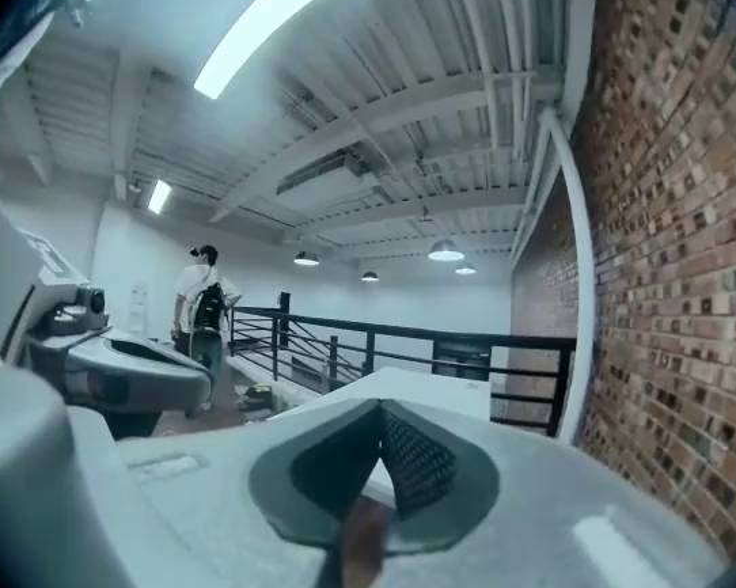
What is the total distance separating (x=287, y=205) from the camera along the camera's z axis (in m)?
3.205

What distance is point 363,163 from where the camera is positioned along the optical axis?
243.6 cm

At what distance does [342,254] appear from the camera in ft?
20.755

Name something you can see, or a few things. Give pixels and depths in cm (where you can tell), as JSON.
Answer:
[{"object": "person", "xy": [205, 307]}, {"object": "table", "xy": [408, 389], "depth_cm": 92.2}]

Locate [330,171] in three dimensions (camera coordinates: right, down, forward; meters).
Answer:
(-0.473, -1.502, 2.310)

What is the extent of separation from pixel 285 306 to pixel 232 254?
1.807m

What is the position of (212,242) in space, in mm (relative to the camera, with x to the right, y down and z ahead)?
(-3459, -1142, 3944)

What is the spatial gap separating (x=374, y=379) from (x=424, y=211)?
2.619 m

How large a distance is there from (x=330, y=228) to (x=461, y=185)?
276.5 centimetres

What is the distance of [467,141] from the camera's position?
1837mm

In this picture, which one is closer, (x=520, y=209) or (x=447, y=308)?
(x=520, y=209)

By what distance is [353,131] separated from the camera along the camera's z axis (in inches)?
64.52

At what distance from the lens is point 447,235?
502.3 cm

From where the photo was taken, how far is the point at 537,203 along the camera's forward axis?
83.36 inches

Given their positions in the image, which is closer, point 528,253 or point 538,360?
point 538,360

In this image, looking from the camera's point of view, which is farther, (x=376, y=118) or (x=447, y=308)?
(x=447, y=308)

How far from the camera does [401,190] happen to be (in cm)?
321.1

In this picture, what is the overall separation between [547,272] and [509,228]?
9.041 feet
